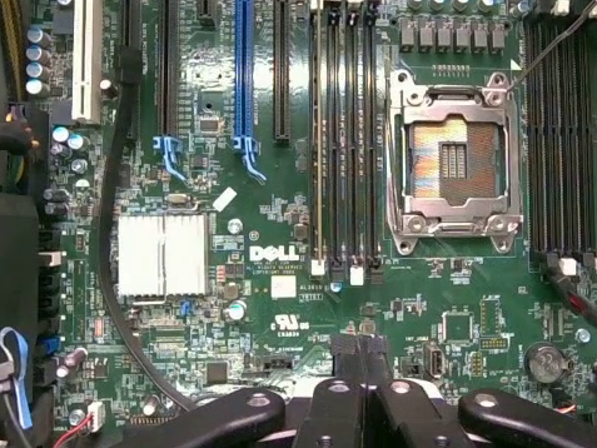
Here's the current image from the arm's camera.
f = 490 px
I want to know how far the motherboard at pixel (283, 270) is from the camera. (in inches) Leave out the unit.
10.6
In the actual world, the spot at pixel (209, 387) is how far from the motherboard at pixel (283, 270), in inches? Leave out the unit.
2.9
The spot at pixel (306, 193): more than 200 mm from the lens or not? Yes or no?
yes
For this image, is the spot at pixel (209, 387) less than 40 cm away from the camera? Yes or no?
yes
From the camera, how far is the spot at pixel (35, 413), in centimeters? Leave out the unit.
25.3
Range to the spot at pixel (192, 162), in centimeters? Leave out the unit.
26.9
